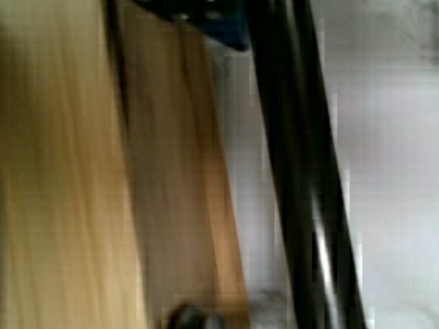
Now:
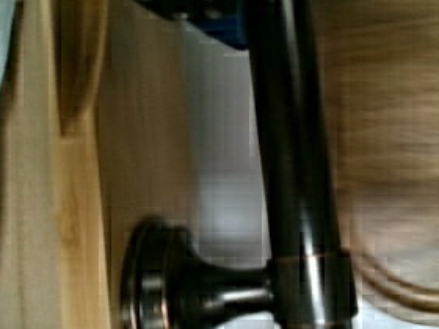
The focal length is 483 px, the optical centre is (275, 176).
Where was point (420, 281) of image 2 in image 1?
out of view
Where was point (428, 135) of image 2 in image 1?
out of view
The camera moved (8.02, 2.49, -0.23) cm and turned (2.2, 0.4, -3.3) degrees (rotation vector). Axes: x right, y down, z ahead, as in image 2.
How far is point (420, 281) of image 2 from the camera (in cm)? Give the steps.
In image 1: out of view, so can't triangulate
Depth by eye ≈ 20.8 cm
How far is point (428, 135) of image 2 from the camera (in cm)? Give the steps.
In image 1: out of view, so can't triangulate
Depth by eye ≈ 21.2 cm
